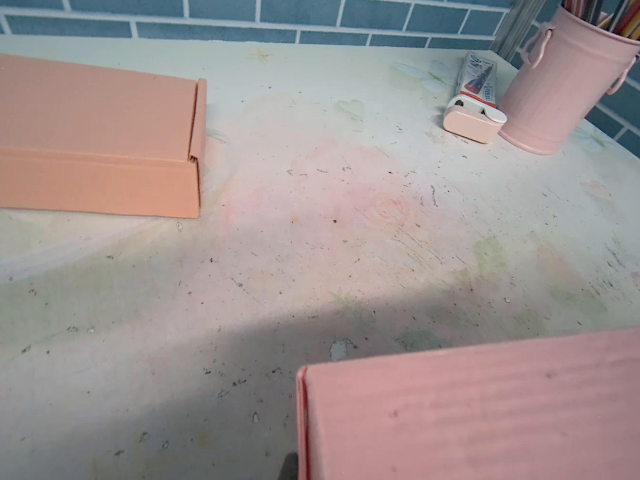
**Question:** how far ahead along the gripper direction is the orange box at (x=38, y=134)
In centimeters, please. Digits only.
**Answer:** 15.3

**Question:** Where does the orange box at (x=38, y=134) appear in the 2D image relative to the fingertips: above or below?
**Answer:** above

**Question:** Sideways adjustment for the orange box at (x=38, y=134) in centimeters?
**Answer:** left 16.1

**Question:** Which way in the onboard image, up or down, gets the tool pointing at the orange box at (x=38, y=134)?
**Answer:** up

